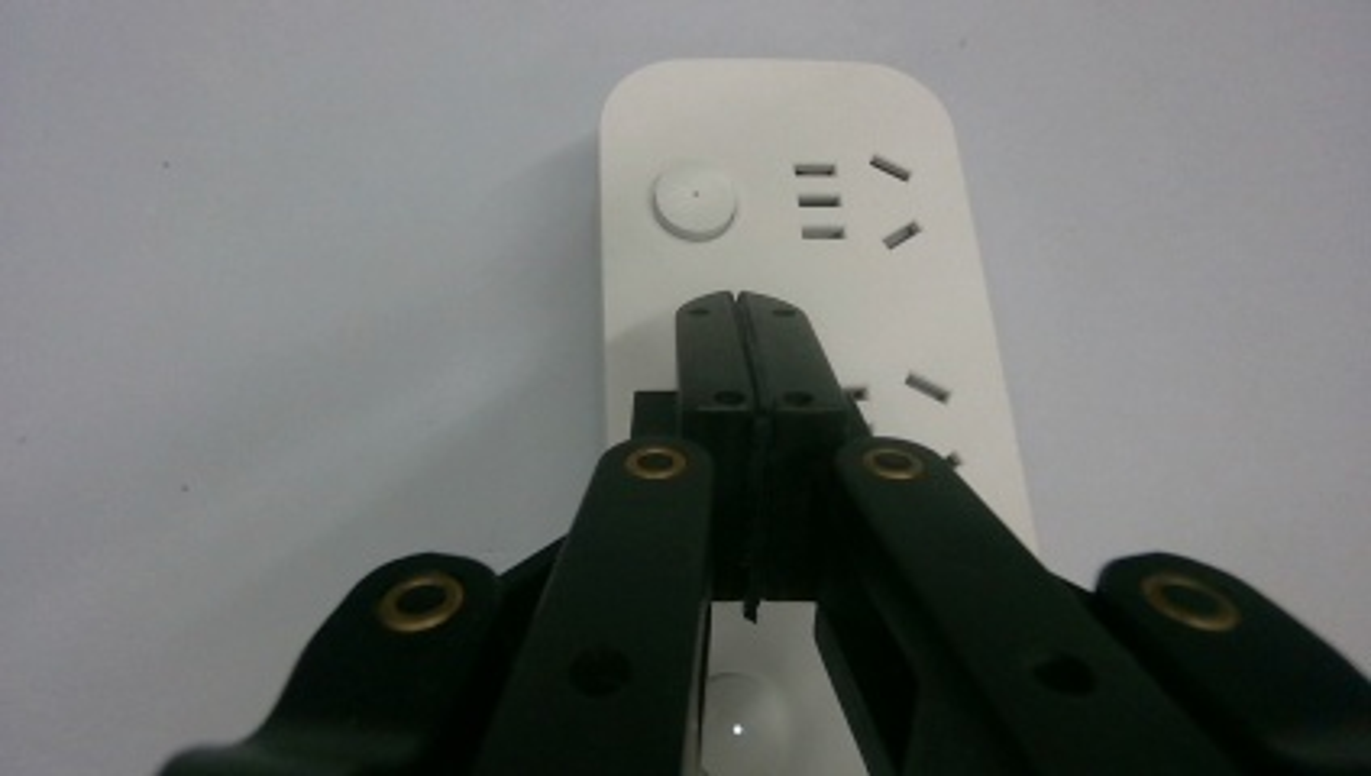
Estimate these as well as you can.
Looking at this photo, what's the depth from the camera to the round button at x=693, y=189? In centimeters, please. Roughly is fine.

13

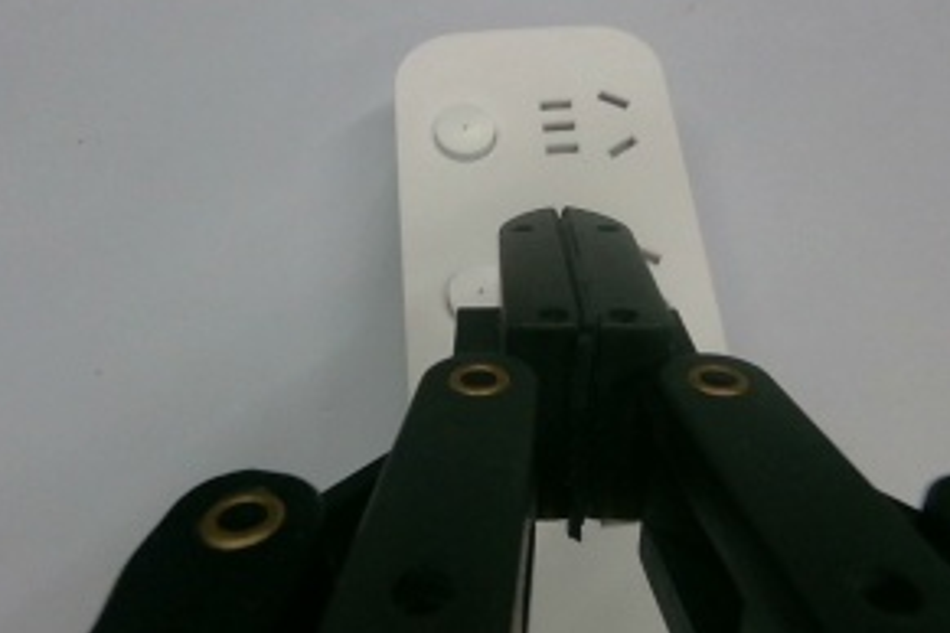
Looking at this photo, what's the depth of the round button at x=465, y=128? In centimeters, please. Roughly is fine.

17

